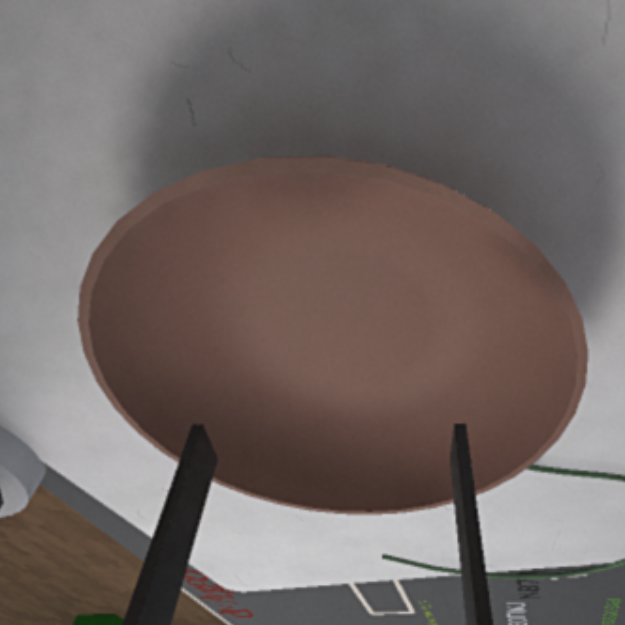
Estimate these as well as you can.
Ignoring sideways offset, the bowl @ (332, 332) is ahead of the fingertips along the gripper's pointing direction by 0.067 meters.
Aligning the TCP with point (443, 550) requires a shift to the right.
